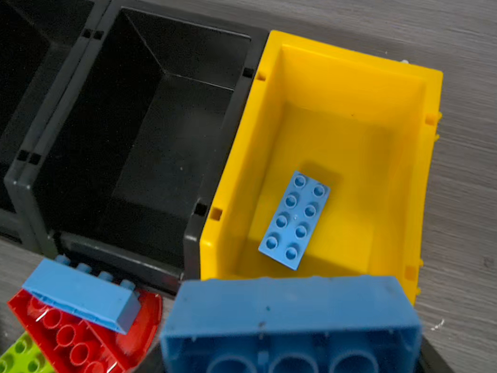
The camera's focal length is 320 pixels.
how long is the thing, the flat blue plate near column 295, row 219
6.3 cm

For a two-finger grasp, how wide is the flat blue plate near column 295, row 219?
3.1 cm

